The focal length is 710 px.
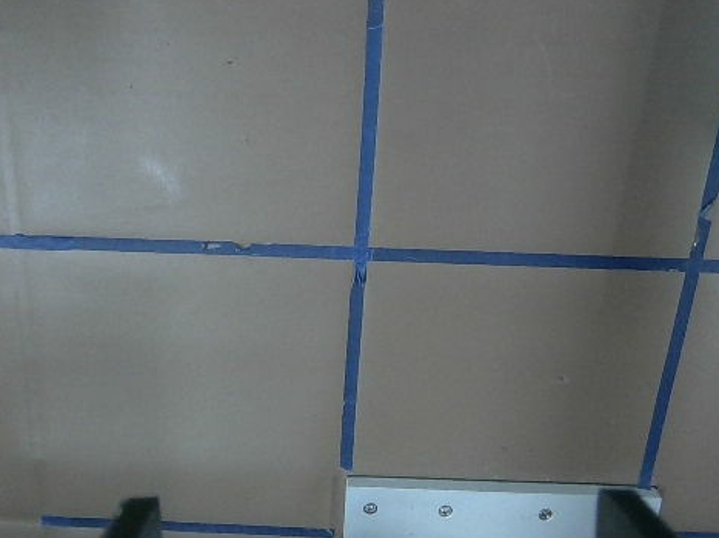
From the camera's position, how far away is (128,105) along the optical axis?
1.524 ft

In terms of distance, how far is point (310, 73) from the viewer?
1.509ft

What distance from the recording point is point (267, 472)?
57.4cm

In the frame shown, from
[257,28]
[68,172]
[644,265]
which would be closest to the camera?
[257,28]

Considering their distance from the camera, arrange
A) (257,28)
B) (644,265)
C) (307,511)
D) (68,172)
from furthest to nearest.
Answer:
(307,511) > (644,265) > (68,172) > (257,28)

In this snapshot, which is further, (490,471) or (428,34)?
(490,471)

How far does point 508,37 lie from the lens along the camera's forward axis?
0.455m

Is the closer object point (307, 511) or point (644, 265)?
point (644, 265)

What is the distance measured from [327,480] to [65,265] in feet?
0.867

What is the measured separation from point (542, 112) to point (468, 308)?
0.147 metres

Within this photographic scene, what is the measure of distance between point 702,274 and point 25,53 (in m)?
0.489

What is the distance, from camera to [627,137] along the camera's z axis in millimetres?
481

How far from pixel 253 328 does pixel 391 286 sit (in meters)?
0.107

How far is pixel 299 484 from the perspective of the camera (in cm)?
57.9

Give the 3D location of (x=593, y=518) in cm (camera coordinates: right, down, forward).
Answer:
(18.6, 19.9, 58.2)

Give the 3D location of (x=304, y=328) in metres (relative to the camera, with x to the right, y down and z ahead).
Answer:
(-0.041, 0.044, 0.528)

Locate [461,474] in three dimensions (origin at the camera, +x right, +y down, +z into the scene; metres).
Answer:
(0.081, 0.164, 0.578)

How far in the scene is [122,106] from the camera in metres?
0.465

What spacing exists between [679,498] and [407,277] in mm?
297

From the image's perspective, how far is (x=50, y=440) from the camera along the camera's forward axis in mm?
559

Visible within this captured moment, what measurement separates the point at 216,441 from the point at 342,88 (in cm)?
29.2

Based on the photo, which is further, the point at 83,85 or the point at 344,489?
the point at 344,489

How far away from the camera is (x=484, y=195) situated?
19.42 inches
